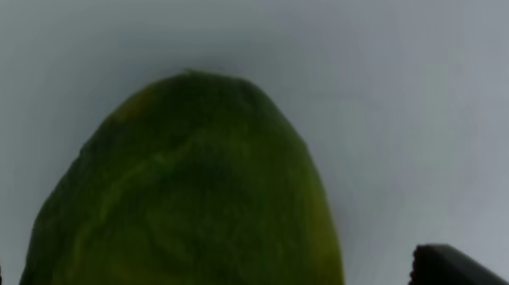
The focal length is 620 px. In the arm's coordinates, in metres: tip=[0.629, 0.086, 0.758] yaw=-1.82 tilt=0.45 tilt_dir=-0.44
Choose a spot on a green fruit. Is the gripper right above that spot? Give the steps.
Green fruit: pixel (184, 226)
Where the gripper would land: (207, 269)
Gap right in the image ≈ -0.006 m
Gap up in the image ≈ 0.012 m
Image right, in the arm's axes = (cos(yaw), sin(yaw)) = (cos(-1.82), sin(-1.82)) = (-0.247, -0.969)
Image up, in the arm's axes = (-sin(yaw), cos(yaw)) = (0.969, -0.247)
Move = gap right × image right + gap up × image up = -0.006 × (-0.247, -0.969) + 0.012 × (0.969, -0.247) = (0.013, 0.003) m
Goal = tip + move = (0.629, 0.086) + (0.013, 0.003) = (0.642, 0.089) m
Length of the move = √(0.013² + 0.003²) = 0.013 m
Lined up (within 0.02 m)? 0.013 < 0.02, so yes
